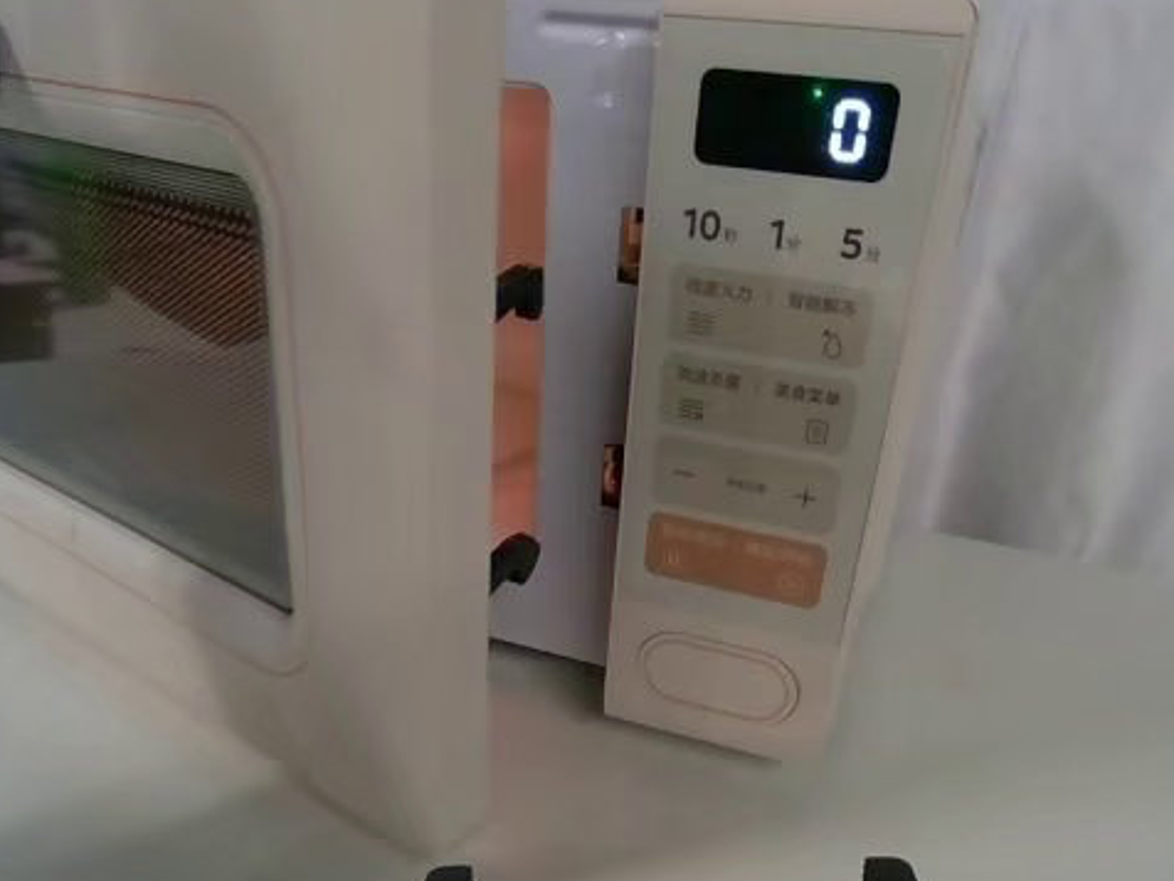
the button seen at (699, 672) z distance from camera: 34.0 cm
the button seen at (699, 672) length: 5.5 cm
